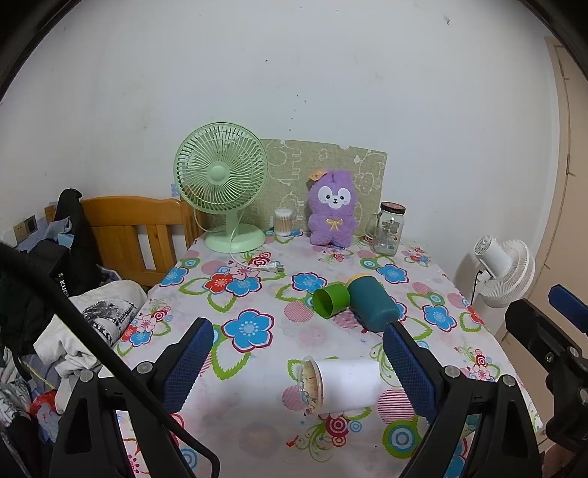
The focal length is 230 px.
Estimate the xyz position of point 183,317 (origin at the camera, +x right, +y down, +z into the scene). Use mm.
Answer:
(-199, 136, 358)

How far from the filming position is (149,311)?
0.357 metres

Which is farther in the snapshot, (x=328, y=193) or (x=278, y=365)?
(x=328, y=193)

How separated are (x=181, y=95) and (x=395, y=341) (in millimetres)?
807

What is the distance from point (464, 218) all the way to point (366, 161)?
474mm

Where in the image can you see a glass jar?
(389,228)

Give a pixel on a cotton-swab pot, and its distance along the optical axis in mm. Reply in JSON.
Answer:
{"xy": [282, 222], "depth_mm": 695}

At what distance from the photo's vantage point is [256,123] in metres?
0.621

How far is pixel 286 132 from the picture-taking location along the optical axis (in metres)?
0.635

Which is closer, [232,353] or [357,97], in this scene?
[232,353]

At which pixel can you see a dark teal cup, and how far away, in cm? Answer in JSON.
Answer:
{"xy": [372, 303], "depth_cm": 35.5}

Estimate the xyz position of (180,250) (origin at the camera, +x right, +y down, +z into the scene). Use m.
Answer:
(-0.416, 0.038, 0.774)

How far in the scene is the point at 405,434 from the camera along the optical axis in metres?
0.180

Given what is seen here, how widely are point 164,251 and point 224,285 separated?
1.455 feet

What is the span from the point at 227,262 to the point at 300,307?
0.761 ft

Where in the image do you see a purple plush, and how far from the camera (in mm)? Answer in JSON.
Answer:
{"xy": [331, 213], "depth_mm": 628}

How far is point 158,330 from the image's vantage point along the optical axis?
1.049ft

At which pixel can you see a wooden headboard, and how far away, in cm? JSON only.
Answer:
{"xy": [133, 232], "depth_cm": 72.2}

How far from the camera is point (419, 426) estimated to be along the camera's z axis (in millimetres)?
185

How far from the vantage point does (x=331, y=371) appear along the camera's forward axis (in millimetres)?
212

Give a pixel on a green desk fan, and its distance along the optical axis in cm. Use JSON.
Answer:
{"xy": [223, 183], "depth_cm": 48.0}

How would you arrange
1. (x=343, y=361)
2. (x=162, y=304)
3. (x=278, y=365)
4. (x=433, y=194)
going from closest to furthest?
(x=343, y=361) < (x=278, y=365) < (x=162, y=304) < (x=433, y=194)

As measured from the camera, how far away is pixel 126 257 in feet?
2.483
